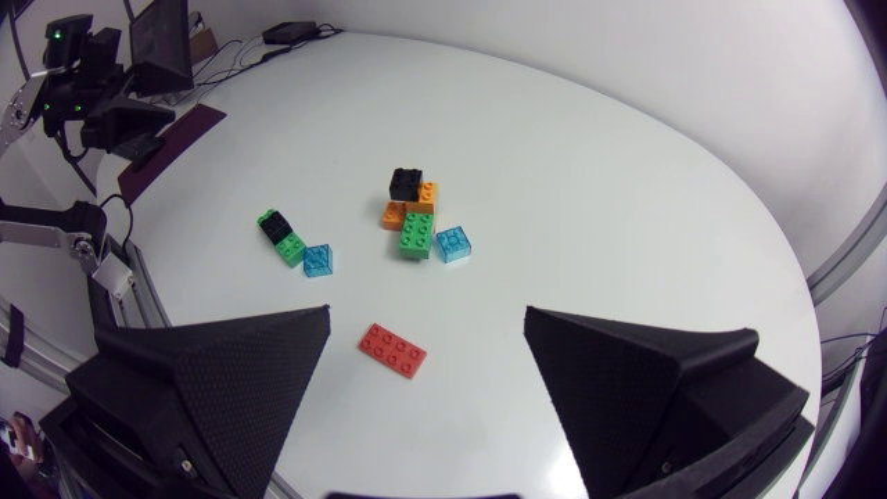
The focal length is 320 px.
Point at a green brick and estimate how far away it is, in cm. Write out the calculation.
Position in the image: (417, 234)
Edge pixels: (412, 258), (420, 213)
Size in the image = √((420 - 412)² + (258 - 213)²) = 46 px
Actual size ≈ 5.2 cm
Distance = focal length × actual size / size in the image = 320 × 5.2 / 46 = 36.2 cm
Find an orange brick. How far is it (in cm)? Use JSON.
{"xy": [417, 207], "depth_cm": 34.8}
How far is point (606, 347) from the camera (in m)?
0.061
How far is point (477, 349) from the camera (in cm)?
30.0
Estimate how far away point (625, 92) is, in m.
0.573
